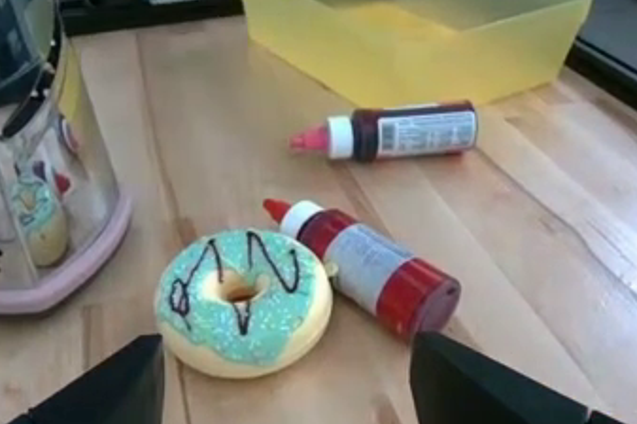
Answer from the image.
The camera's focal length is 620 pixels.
> Direction check: does moving the red bottle at 371,267 to the frosted donut at 246,301 mean going left or right in the image?
A: left B: right
A
> Does a forward translation of 7.8 cm carry the gripper's fingertips past the point level with the red bottle at 371,267?
A: No B: Yes
A
